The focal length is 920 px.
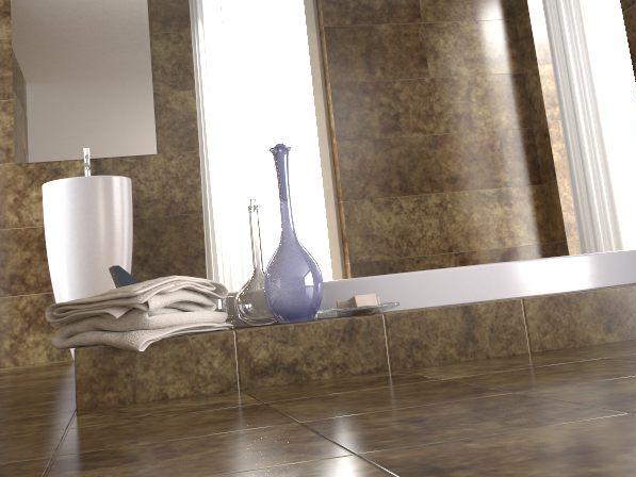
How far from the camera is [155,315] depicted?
1983mm

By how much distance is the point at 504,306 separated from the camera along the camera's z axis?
217 cm

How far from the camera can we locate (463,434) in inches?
43.4

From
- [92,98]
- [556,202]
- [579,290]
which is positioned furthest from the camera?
[556,202]

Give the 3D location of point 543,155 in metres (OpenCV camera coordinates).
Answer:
(1.38, -0.51, 5.62)

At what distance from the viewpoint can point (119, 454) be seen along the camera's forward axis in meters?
1.26

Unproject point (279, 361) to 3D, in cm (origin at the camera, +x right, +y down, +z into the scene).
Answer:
(-8, 26, 205)

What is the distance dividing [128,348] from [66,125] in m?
3.44

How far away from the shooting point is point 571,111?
5.11 meters

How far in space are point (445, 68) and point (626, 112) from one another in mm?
1106

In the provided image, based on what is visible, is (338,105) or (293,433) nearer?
(293,433)

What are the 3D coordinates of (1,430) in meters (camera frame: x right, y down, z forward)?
(-0.56, 0.33, 1.73)

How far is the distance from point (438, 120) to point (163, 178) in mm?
1693

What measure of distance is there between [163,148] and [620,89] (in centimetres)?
272

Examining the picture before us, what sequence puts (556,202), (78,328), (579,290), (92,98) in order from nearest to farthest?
(78,328), (579,290), (92,98), (556,202)

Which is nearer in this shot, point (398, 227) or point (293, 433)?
point (293, 433)

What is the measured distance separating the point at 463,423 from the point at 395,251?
14.0 feet

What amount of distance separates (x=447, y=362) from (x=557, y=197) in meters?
3.61

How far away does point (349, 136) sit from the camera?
5.47 m

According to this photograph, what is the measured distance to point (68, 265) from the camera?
470 cm

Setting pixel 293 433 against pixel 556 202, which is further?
pixel 556 202

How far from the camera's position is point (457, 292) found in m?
2.29

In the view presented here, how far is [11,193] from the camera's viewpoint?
199 inches
